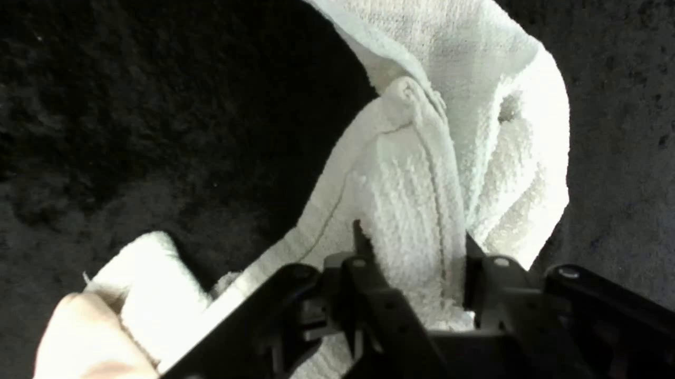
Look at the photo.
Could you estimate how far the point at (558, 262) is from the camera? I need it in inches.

9.0 in

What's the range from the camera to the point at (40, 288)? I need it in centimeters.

18.7 cm

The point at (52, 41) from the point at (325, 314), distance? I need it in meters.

0.171 m

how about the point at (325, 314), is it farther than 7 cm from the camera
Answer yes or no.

yes

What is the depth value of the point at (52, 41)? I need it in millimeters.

172 mm

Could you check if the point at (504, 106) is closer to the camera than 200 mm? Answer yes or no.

yes

